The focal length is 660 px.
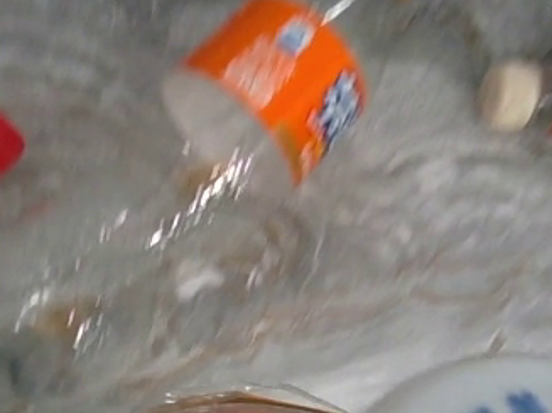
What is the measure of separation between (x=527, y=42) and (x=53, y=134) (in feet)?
0.84

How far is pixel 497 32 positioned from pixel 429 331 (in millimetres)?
168

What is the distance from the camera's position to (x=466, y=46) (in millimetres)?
360

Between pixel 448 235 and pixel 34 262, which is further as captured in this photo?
pixel 448 235

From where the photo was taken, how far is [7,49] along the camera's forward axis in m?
0.30

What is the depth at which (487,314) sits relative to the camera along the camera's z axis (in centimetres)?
32.5

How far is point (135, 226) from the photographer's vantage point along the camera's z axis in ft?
0.96

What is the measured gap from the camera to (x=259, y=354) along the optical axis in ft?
0.96

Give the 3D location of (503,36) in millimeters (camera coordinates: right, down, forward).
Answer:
(123, -92, 368)

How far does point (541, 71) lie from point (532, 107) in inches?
0.71

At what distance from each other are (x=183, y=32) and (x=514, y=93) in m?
0.16

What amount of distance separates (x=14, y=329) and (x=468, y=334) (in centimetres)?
20.9

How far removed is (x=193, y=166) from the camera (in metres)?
0.31

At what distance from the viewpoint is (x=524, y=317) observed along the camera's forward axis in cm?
33.0

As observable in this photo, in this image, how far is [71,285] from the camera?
28.0 cm

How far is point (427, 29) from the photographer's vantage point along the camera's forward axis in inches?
14.04

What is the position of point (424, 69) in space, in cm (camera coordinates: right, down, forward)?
(7.7, -7.0, 35.0)

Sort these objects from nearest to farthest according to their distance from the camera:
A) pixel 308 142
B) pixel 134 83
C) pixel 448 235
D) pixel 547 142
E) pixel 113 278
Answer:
pixel 308 142
pixel 113 278
pixel 134 83
pixel 448 235
pixel 547 142

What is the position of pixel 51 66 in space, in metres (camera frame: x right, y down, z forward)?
(-0.102, -0.063, 0.301)

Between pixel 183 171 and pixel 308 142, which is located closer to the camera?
pixel 308 142

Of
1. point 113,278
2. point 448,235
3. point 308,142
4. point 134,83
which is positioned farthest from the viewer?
point 448,235

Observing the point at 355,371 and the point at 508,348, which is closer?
the point at 355,371

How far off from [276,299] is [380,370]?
59mm
